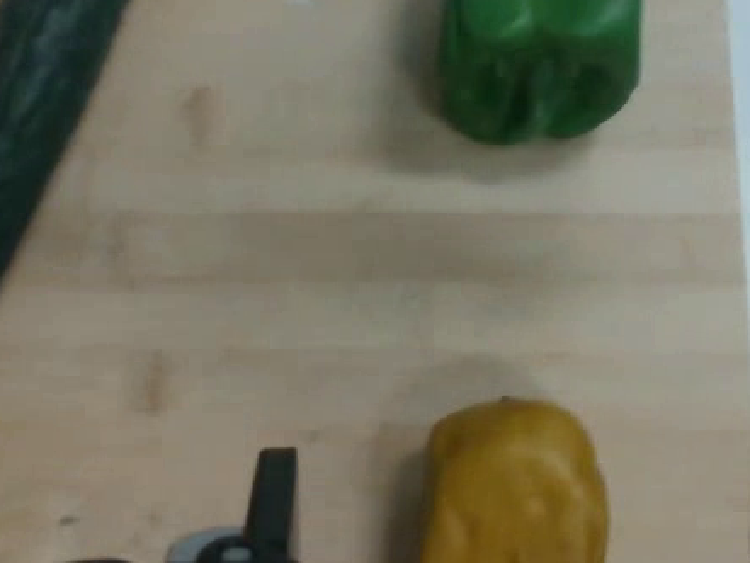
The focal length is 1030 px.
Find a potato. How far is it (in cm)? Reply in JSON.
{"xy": [517, 514], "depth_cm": 27.3}
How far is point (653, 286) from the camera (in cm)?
33.8
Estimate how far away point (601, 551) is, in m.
0.28
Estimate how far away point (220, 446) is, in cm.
33.3
